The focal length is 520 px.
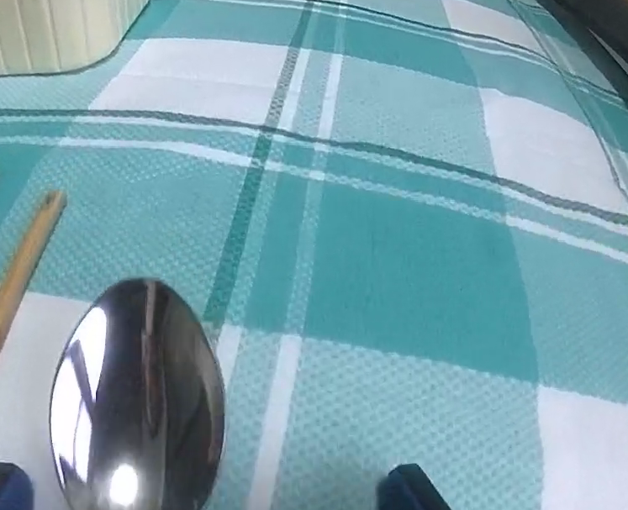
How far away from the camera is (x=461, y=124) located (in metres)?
0.234

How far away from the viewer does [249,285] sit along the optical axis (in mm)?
150

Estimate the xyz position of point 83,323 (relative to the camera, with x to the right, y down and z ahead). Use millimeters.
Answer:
(-50, 14, 104)

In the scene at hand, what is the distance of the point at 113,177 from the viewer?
0.173 m

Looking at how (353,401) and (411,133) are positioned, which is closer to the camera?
(353,401)

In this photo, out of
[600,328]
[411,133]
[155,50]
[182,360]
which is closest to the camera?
[182,360]

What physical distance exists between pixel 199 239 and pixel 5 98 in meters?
0.134

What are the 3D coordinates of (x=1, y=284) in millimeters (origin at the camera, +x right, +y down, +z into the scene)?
(-91, 7, 132)

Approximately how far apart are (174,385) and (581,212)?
0.619 feet

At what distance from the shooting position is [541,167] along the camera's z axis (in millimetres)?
224

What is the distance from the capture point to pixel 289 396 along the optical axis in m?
0.128

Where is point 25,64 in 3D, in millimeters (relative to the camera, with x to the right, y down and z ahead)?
(-135, -100, 214)

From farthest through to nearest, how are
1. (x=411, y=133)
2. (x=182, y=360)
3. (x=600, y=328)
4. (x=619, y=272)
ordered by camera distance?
(x=411, y=133)
(x=619, y=272)
(x=600, y=328)
(x=182, y=360)

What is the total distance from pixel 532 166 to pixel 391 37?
125 mm

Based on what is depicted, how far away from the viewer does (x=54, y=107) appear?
0.201 metres

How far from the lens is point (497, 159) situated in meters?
0.220

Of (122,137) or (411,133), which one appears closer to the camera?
(122,137)

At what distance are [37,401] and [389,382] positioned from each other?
93 mm

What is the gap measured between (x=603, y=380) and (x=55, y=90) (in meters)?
0.251

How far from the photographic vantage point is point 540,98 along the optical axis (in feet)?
0.907

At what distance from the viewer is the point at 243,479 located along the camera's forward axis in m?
0.111

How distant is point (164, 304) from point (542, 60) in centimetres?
33.1

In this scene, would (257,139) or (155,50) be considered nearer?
(257,139)
